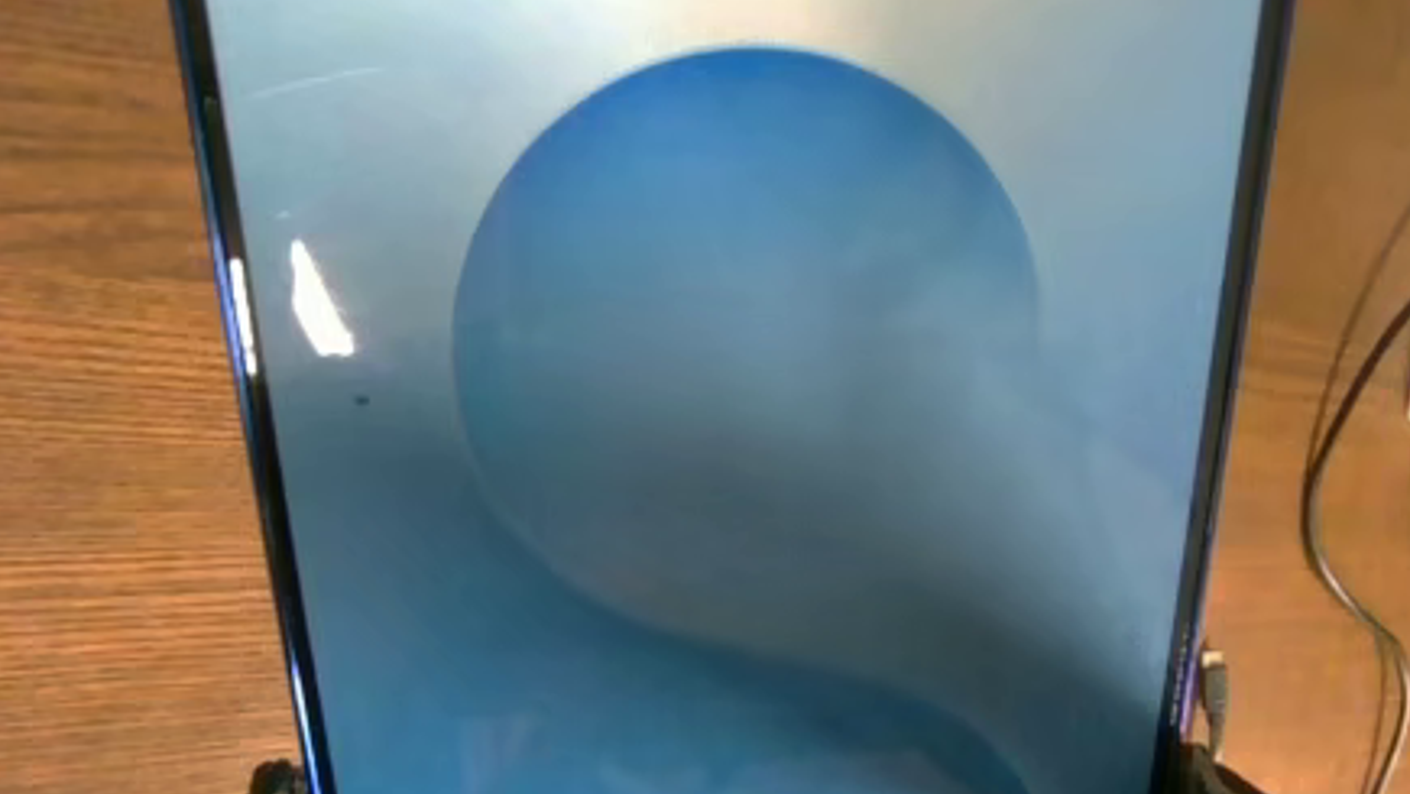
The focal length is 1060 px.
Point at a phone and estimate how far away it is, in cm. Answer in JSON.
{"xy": [734, 166], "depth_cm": 7.5}
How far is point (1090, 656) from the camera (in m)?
0.091
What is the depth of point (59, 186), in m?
0.185
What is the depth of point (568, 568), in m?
0.082
